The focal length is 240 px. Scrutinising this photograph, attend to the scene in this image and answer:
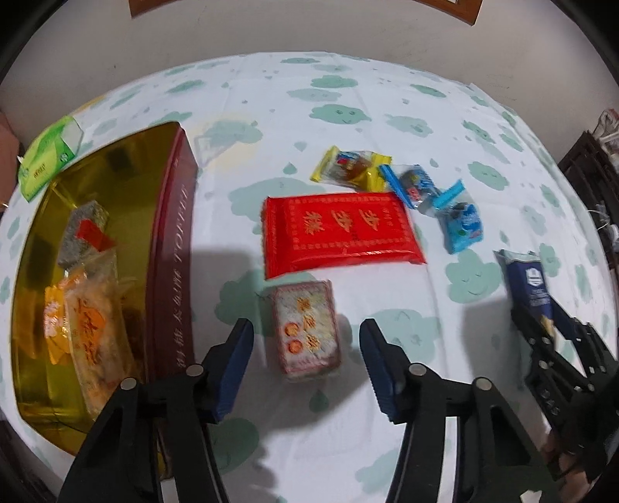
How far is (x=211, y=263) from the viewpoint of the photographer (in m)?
0.151

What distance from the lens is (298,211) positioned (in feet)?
0.510

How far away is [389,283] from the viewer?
0.499 ft

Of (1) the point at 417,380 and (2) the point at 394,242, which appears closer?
(1) the point at 417,380

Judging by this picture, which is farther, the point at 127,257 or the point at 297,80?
the point at 297,80

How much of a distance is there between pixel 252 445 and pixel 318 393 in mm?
52

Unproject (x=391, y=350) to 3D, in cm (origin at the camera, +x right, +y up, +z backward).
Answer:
(3.3, -3.5, -8.7)

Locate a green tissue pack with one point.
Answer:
(50, 159)

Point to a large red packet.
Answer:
[341,232]

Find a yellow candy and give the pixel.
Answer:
[348, 166]

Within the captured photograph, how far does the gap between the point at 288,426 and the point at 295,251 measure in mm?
105

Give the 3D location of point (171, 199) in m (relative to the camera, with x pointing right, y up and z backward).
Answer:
(-0.083, 0.039, -0.124)

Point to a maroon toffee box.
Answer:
(174, 240)

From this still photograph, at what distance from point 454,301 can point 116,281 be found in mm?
224

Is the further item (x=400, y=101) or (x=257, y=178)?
(x=400, y=101)

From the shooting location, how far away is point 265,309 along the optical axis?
0.463ft

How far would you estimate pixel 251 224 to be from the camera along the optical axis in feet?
0.538

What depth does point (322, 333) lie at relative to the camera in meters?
0.114

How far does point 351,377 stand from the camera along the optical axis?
0.418ft

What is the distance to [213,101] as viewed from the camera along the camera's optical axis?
237 millimetres

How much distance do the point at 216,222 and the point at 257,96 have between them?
19.5 centimetres
